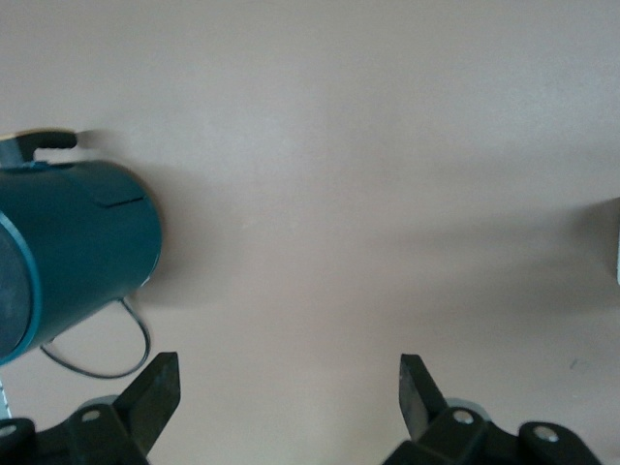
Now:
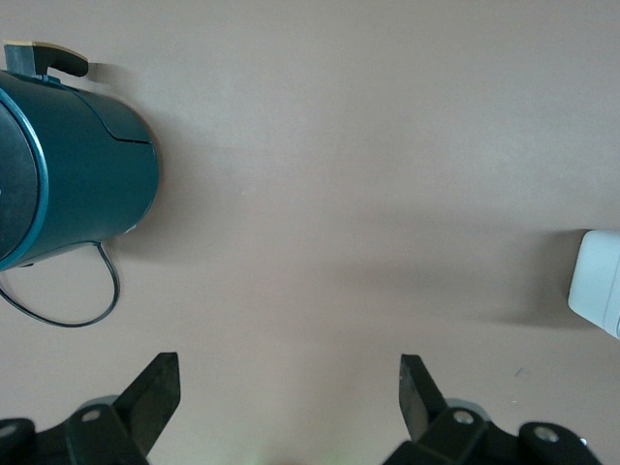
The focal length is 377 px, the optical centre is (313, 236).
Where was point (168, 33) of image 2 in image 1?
[141, 87]
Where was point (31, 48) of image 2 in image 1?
[14, 140]
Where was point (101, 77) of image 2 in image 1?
[91, 144]
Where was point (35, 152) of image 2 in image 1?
[19, 245]
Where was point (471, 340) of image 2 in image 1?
[511, 337]
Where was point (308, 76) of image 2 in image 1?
[283, 97]
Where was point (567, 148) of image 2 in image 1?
[584, 111]
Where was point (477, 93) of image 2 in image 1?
[466, 74]
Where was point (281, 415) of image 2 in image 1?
[325, 437]
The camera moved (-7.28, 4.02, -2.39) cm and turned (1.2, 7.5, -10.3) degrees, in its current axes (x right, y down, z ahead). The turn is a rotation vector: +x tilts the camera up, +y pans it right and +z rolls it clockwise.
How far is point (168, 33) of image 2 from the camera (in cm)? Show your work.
In image 1: (141, 87)
Lens distortion: small
Corrected for the turn = (141, 87) rotated by (-1.2, -7.5, 10.3) degrees = (111, 52)
Shift in x = 111 - 168 = -57 px
Pixels from centre = 111 - 313 = -202 px
Depth = (focal length * move right - pixels from centre * move ahead) / shift = (377 * (-7.28) - (-202) * (-2.39)) / (-57) = (-2744.56 - 482.78) / (-57) = -3227.34 / (-57) = 56.6 cm
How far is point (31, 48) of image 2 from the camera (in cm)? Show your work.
In image 1: (14, 140)
Lens distortion: small
Corrected for the turn = (14, 140) rotated by (-1.2, -7.5, 10.3) degrees = (-48, 75)
Shift in x = -48 - 31 = -79 px
Pixels from centre = -48 - 313 = -361 px
Depth = (focal length * move right - pixels from centre * move ahead) / shift = (377 * (-7.28) - (-361) * (-2.39)) / (-79) = (-2744.56 - 862.79) / (-79) = -3607.35 / (-79) = 45.7 cm
